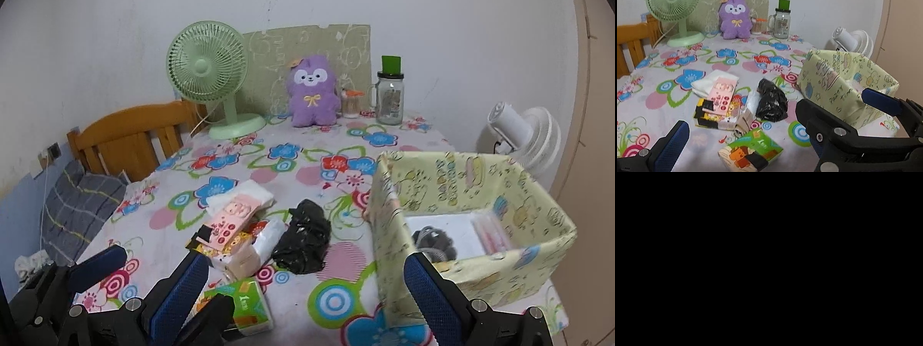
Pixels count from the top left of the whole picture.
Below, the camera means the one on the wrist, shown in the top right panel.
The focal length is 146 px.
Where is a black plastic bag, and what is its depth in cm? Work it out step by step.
Pixel: (772, 102)
Opposite edges: (759, 99), (788, 101)
Span in pixels = sqrt((788 - 759)**2 + (101 - 99)**2) = 29 px
Actual span ~ 5.0 cm
Distance = focal length * actual span / span in pixels = 146 * 5.0 / 29 = 25.2 cm
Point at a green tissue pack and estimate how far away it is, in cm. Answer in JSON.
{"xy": [750, 154], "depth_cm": 16.5}
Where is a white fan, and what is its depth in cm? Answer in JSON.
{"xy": [853, 41], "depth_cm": 68.1}
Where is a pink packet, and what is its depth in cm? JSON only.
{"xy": [722, 96], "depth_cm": 24.5}
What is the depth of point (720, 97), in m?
0.24
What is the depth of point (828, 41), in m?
0.87
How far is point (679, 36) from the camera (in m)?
0.57
